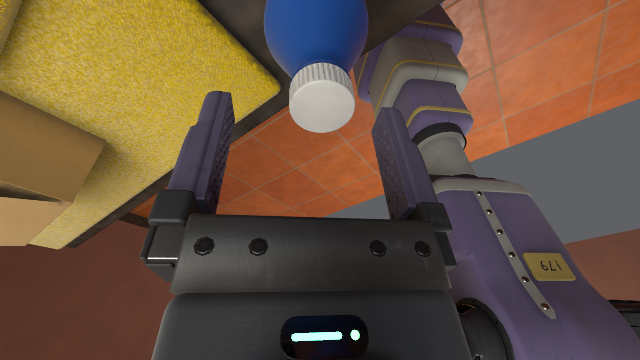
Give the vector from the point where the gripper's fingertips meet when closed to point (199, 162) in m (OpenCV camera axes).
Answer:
(-0.035, 0.026, -0.037)

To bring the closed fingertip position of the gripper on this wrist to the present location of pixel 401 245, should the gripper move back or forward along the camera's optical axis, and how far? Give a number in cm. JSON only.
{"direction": "back", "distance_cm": 5.4}

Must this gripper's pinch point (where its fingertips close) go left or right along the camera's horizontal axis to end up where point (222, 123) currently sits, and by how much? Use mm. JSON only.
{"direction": "left", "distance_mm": 32}

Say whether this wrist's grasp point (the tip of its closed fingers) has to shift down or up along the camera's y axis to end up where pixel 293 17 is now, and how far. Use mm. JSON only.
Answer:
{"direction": "up", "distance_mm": 65}

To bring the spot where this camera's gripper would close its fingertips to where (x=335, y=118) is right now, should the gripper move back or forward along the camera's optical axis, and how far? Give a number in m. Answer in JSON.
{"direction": "forward", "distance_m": 0.021}

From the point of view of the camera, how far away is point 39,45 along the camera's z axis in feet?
1.09

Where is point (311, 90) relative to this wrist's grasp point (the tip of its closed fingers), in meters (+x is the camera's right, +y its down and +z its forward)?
(0.002, -0.013, 0.005)

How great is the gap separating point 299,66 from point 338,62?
0.02 metres

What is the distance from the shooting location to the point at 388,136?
114 mm

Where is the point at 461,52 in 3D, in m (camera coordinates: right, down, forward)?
(0.700, -0.631, 1.290)

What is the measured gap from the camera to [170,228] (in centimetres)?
7.3

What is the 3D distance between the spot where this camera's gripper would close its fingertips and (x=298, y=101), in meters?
0.01

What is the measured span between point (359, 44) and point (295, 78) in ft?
0.21

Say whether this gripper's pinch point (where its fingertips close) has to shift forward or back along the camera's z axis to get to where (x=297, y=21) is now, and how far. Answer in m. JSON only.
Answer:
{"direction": "forward", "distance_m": 0.028}

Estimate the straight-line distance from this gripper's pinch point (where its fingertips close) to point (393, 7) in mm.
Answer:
303

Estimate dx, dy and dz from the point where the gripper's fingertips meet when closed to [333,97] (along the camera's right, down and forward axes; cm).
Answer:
(1.3, -1.0, 0.9)

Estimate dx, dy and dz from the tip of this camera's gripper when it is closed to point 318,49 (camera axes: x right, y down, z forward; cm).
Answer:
(0.5, -4.1, 2.1)

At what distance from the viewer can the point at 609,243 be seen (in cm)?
347.3

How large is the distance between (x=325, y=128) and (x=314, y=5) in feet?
0.24

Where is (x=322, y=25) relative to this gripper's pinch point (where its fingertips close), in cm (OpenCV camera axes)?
(0.8, -5.7, 2.4)
